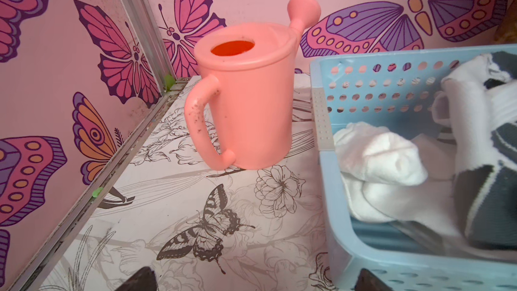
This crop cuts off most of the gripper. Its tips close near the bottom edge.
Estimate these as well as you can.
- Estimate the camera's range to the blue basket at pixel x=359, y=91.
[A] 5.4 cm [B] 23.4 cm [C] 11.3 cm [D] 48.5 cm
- [B]
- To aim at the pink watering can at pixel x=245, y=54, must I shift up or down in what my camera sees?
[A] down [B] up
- [B]
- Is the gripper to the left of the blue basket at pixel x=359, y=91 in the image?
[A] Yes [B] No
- [A]
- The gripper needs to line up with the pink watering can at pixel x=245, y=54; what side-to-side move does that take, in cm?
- 0.7 cm left
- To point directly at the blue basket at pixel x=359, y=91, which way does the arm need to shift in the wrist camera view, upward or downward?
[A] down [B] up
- [B]
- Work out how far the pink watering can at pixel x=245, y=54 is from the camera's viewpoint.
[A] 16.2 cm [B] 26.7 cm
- [A]
